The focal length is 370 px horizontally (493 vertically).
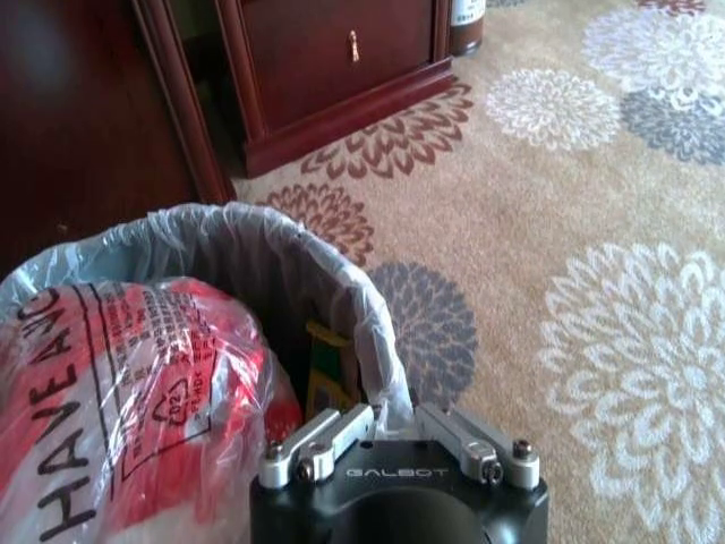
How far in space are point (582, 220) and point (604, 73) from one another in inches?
20.49

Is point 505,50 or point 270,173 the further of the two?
point 505,50

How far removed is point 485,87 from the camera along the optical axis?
104.0 cm

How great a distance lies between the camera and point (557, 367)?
56.7 cm

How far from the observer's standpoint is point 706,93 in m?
0.943

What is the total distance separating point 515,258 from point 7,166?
0.842m

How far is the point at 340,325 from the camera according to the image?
0.203m

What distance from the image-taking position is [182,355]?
0.540 ft

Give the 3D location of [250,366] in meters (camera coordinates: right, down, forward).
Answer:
(-0.055, 0.031, 0.176)

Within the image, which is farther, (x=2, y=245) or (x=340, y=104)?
(x=340, y=104)

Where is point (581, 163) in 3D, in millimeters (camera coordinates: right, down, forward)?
(486, -197, 830)

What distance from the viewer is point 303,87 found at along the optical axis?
871 mm

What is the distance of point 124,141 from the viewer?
616 mm

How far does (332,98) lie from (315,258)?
0.789 m

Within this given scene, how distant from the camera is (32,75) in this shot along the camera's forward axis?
52.0 centimetres

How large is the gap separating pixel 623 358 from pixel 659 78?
2.546 feet

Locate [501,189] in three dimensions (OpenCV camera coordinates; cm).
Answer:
(29.3, -14.7, 80.3)

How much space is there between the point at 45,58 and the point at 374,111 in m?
0.663

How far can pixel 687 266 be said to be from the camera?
2.144ft

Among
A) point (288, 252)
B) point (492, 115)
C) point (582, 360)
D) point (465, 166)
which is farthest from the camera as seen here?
point (492, 115)

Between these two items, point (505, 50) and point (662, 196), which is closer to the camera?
point (662, 196)

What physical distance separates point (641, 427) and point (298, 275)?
53.5 cm

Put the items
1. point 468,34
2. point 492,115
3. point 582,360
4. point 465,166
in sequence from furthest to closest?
point 468,34 → point 492,115 → point 465,166 → point 582,360
